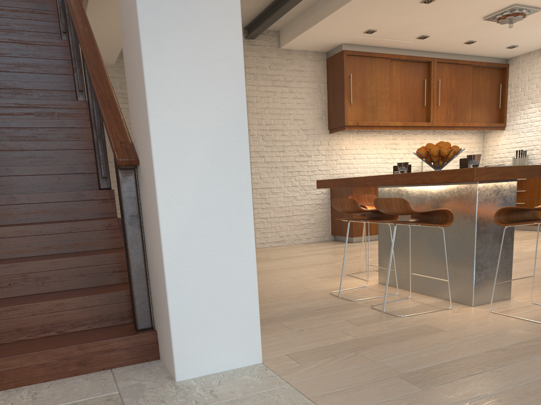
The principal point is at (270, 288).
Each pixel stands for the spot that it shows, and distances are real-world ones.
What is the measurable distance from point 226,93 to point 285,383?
1.32m

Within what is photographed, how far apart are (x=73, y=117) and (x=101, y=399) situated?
9.28ft

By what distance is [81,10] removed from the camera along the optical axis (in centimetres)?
333

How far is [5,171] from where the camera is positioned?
10.1ft

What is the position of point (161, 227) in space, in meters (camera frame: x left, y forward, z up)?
(0.48, 2.02, 0.27)

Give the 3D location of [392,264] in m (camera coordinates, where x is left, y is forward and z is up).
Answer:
(-1.02, 3.85, 0.19)

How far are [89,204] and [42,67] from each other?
1.94 metres

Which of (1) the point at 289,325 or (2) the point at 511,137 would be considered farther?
(2) the point at 511,137

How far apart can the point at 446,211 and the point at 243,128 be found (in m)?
1.58

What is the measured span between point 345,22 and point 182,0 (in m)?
4.48

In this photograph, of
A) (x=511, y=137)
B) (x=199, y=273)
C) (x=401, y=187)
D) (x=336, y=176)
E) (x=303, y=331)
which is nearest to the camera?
(x=199, y=273)

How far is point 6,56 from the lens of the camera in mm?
4219

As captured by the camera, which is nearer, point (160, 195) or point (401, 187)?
point (160, 195)

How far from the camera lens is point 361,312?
10.4 feet

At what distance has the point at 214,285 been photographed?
2162 mm

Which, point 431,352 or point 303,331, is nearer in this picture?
point 431,352

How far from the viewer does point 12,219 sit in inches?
116

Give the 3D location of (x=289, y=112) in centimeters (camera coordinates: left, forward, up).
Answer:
(-28, 676, 258)

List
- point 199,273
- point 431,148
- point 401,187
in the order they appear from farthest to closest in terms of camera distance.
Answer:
point 401,187 > point 431,148 > point 199,273

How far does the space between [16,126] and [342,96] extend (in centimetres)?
458

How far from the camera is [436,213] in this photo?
3084 mm

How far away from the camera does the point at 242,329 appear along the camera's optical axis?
226 cm

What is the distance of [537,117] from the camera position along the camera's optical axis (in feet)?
24.6
